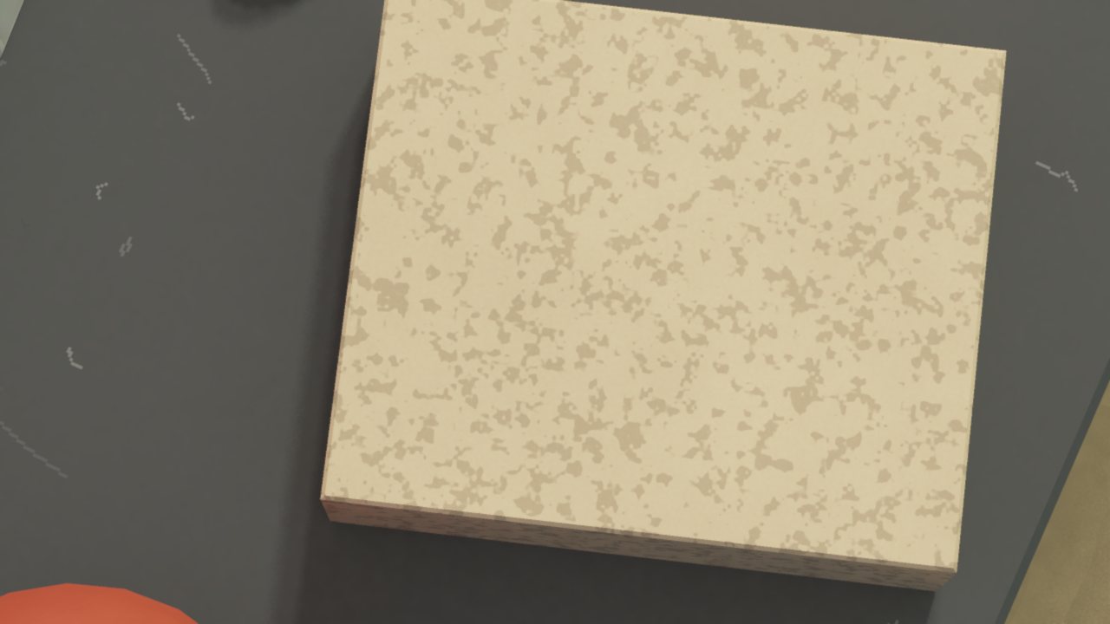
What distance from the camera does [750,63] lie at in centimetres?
69.2

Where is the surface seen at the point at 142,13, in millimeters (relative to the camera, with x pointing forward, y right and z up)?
(730, -86, 62)

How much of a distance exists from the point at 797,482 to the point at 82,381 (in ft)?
0.49

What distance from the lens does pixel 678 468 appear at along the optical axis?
678 mm

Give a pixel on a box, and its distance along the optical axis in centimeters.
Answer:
(667,289), 68.4 centimeters

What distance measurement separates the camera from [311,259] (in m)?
0.72

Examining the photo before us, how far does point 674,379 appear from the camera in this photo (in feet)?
2.23

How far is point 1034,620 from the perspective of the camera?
1.62 metres

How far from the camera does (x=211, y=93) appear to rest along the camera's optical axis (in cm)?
72.7

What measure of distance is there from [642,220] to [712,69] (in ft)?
0.11

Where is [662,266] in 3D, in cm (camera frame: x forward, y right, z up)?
(68.5, 2.1, 0.9)

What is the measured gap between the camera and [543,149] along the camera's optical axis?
68.9 cm

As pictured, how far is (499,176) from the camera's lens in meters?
0.69

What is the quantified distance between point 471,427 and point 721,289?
56 mm

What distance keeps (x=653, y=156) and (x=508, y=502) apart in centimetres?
7.4
